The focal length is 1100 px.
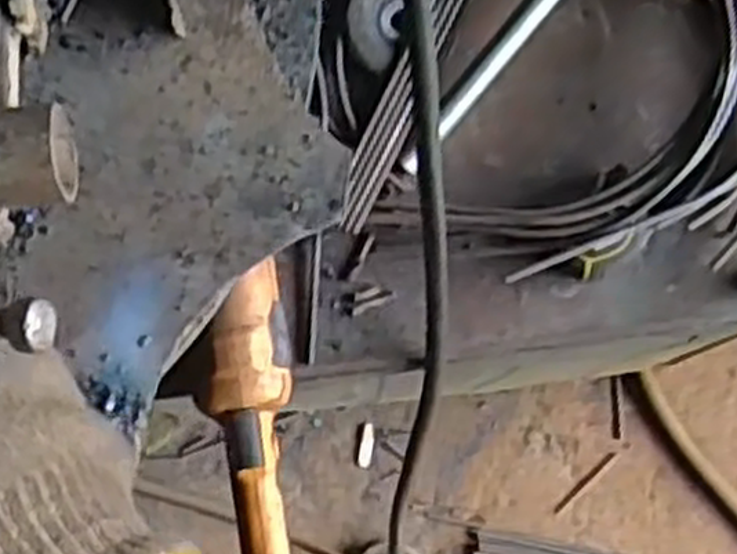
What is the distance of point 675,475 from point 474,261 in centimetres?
60.4

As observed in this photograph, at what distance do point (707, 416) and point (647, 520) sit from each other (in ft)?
0.425

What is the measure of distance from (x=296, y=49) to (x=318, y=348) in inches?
12.14

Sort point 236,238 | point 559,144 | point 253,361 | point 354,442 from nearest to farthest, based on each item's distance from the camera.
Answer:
1. point 236,238
2. point 253,361
3. point 559,144
4. point 354,442

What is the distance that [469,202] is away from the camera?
712 mm

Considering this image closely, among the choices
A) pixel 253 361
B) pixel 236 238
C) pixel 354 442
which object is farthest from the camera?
pixel 354 442

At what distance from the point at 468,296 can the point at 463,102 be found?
12.1cm

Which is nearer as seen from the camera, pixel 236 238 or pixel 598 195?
pixel 236 238

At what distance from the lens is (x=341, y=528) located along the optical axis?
118.0 centimetres

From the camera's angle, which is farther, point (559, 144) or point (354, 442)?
point (354, 442)

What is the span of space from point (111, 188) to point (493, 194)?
0.370 meters

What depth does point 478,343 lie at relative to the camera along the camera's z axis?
71.5 cm

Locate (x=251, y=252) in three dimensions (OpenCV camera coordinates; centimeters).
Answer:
(-4.2, -0.8, 38.9)

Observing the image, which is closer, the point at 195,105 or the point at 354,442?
the point at 195,105

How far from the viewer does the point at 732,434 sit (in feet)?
4.006

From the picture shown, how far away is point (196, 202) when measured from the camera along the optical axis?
1.288 ft

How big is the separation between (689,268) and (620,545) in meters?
0.565

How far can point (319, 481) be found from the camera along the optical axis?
3.916 ft

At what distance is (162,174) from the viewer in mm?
395

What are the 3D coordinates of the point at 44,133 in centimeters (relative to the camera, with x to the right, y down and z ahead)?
(-10.3, -4.6, 34.9)

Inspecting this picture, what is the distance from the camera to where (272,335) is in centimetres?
65.6

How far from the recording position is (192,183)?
15.51 inches

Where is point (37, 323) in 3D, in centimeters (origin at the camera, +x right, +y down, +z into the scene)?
(-7.7, 1.1, 24.9)
